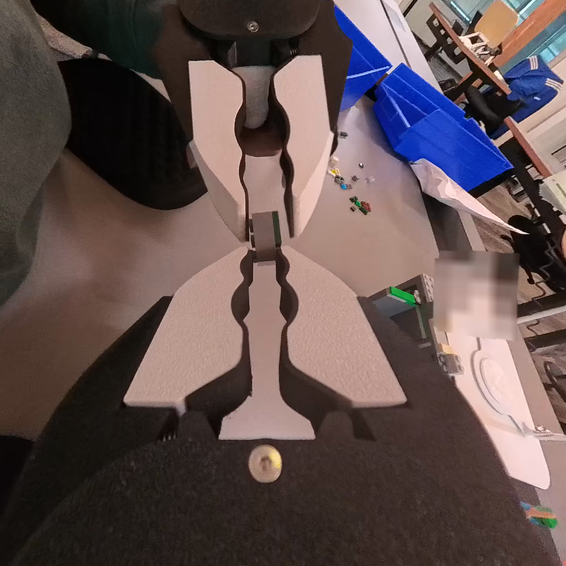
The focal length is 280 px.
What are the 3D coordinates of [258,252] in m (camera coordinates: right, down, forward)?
(-0.012, -0.015, 0.130)

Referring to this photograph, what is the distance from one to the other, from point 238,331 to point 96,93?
303mm

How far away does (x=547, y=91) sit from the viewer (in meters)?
3.136

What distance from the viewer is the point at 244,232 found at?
0.140 meters

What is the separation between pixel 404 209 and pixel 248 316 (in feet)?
1.379

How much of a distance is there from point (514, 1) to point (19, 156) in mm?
7806

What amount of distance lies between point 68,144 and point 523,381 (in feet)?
2.261

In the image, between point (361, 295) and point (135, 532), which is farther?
point (361, 295)

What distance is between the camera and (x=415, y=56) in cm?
100.2

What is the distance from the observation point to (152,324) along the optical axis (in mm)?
82

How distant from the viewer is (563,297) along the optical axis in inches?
65.15

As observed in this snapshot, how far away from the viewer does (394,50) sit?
2.868ft

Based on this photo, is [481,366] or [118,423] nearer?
[118,423]

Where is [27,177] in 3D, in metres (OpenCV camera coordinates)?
(-0.150, -0.062, 0.150)

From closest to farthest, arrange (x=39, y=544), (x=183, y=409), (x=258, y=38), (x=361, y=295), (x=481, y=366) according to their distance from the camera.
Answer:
(x=39, y=544) < (x=183, y=409) < (x=258, y=38) < (x=361, y=295) < (x=481, y=366)

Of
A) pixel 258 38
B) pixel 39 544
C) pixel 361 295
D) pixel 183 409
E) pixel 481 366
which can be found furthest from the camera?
pixel 481 366

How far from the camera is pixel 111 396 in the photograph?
0.063 meters

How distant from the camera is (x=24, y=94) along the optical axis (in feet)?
0.462

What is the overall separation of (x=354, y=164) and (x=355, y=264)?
0.769ft

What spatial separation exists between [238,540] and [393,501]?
0.025 m

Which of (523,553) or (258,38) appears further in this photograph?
(258,38)

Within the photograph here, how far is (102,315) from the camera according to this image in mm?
194

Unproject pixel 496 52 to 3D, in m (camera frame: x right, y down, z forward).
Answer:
(1.954, -2.124, 2.568)
